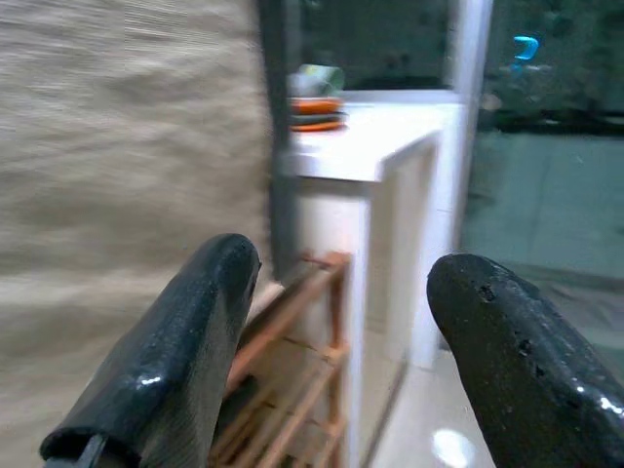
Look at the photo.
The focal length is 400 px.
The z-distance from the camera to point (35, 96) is 0.213 meters.
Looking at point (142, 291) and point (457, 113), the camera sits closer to point (142, 291).
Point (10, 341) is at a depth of 0.214 meters.
